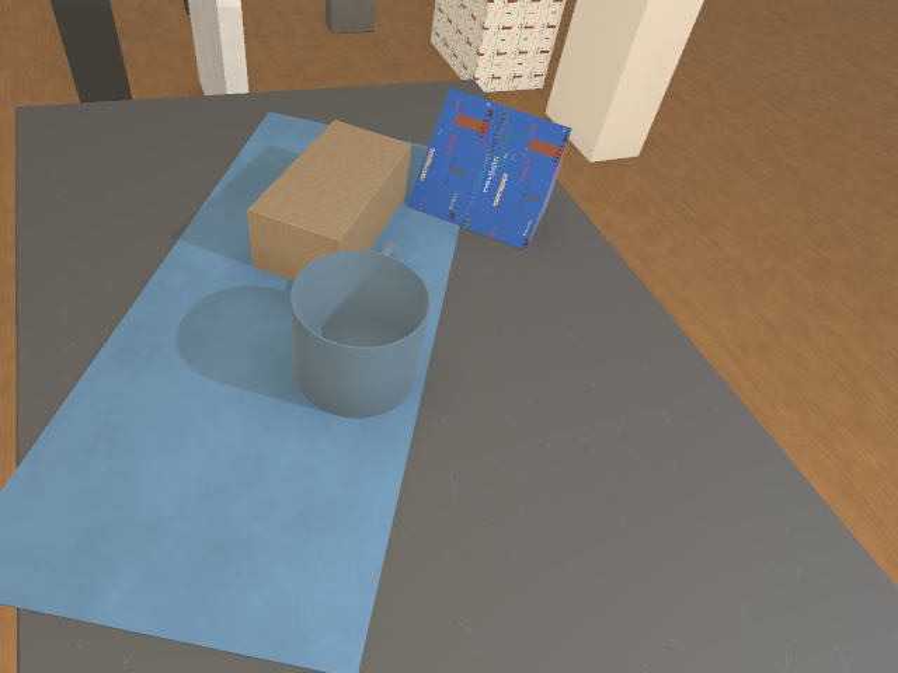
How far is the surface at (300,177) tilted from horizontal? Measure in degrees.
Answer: About 0 degrees
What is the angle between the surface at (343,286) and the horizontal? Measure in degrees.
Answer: About 90 degrees
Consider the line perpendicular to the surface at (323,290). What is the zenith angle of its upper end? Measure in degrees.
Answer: About 90 degrees
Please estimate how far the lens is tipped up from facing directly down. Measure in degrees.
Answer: About 43 degrees
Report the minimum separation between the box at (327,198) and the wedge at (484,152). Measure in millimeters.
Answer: About 7 millimetres
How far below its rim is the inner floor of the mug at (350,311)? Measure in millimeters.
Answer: About 72 millimetres
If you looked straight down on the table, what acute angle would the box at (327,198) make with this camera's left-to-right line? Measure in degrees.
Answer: About 72 degrees
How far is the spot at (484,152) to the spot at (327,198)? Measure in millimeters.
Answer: About 178 millimetres
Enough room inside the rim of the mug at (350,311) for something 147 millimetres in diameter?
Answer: No
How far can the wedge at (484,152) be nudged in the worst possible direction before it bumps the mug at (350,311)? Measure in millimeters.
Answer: About 125 millimetres
